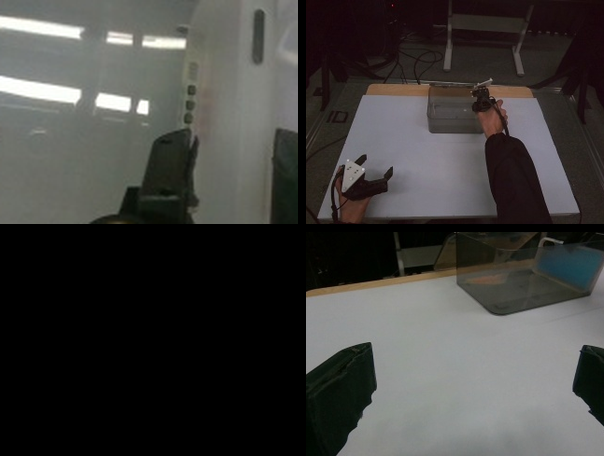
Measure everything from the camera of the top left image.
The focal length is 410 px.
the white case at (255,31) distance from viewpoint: 9.2 cm
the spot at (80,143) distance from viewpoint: 17.7 cm
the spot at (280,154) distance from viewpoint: 8.8 cm
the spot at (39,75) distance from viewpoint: 18.6 cm
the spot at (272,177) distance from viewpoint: 8.7 cm
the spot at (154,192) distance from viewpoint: 7.8 cm
